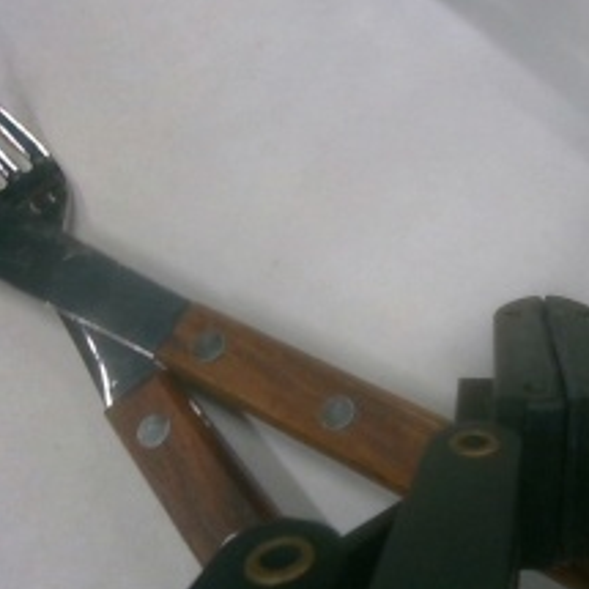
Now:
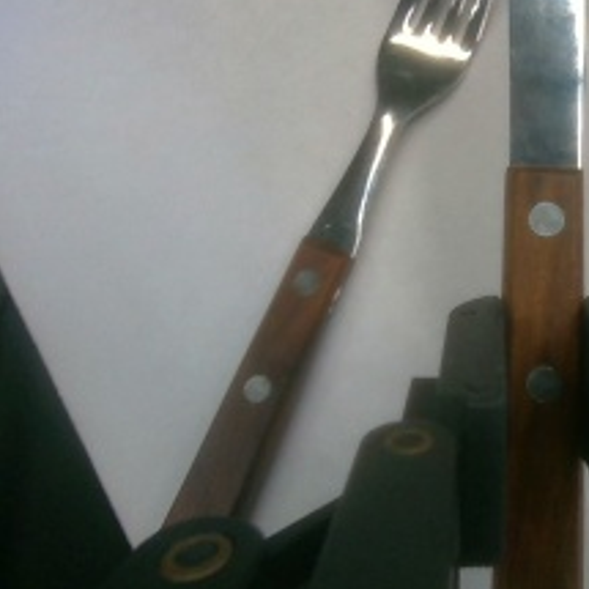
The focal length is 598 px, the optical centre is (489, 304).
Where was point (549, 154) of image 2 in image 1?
moved
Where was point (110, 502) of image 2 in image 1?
out of view
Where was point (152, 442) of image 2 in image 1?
out of view
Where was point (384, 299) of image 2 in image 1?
out of view
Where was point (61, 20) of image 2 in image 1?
out of view
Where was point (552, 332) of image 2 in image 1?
moved
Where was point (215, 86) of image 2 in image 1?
out of view
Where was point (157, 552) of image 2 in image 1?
on the gripper
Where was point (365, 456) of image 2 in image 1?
on the gripper
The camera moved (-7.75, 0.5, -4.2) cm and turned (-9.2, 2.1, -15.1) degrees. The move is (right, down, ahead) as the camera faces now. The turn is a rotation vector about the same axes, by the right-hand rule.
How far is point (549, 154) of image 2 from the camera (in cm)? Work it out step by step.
In image 1: it moved, so can't triangulate
Depth by eye ≈ 8.9 cm
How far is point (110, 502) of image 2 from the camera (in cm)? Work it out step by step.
In image 1: out of view, so can't triangulate
Depth by eye ≈ 14.1 cm
